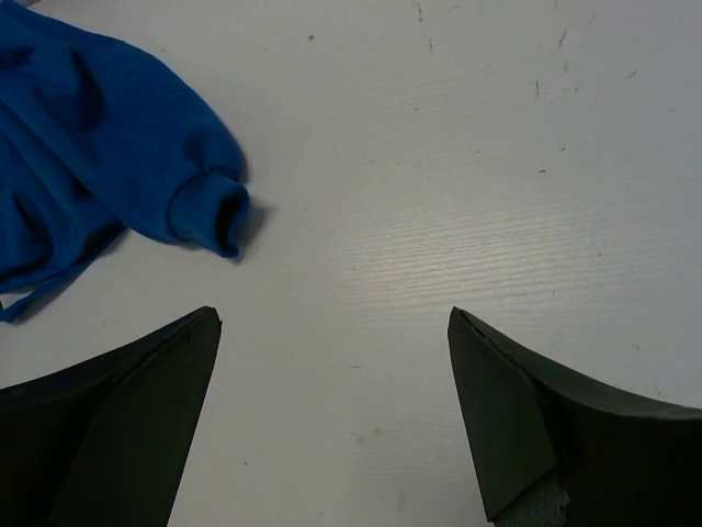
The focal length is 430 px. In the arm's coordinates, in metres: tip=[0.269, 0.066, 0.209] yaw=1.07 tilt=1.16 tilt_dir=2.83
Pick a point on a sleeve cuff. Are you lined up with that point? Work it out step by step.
Sleeve cuff: at (217, 214)
Going straight down, the gripper lands at: (445, 348)
Offset right in the image: about -0.193 m
Offset up in the image: about 0.120 m
Image right, in the arm's axes = (cos(yaw), sin(yaw)) = (cos(1.07), sin(1.07)) = (0.480, 0.877)
Image up, in the arm's axes = (-sin(yaw), cos(yaw)) = (-0.877, 0.480)
Move = offset right * image right + offset up * image up = -0.193 * (0.480, 0.877) + 0.120 * (-0.877, 0.480) = (-0.198, -0.112) m
Goal = tip + move = (0.269, 0.066) + (-0.198, -0.112) = (0.071, -0.046) m
Length of the move = sqrt((-0.198)^2 + (-0.112)^2) = 0.227 m
Lined up (within 0.02 m)? 0.227 >= 0.02, so no
